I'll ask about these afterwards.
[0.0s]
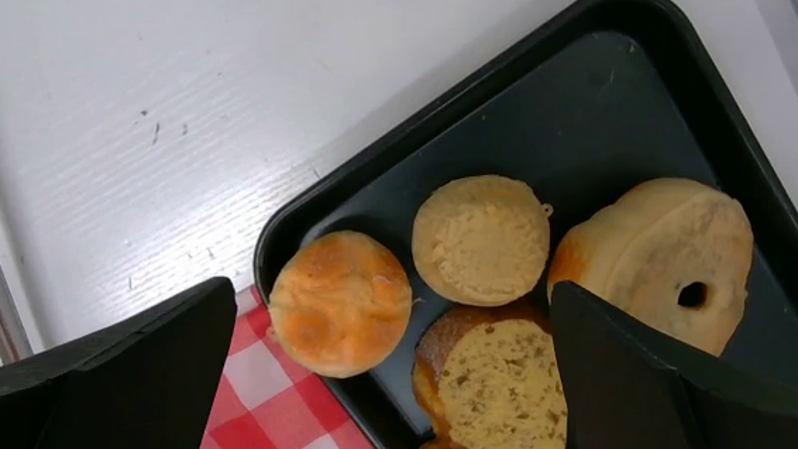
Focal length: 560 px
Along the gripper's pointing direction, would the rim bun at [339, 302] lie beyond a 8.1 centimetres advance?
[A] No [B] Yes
[A] No
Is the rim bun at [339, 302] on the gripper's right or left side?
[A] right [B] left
[B] left
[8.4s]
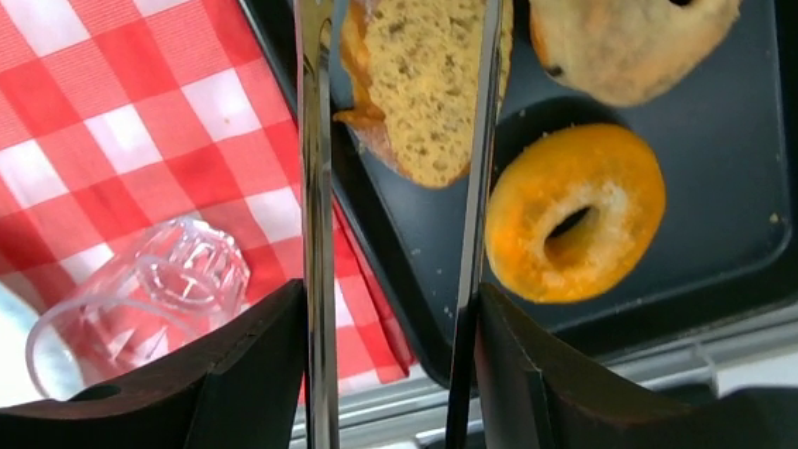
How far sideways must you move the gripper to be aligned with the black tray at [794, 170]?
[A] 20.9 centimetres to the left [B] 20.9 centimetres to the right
[B] 20.9 centimetres to the right
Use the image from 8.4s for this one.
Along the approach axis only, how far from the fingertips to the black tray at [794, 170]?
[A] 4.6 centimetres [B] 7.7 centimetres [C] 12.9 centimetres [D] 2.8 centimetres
[C] 12.9 centimetres
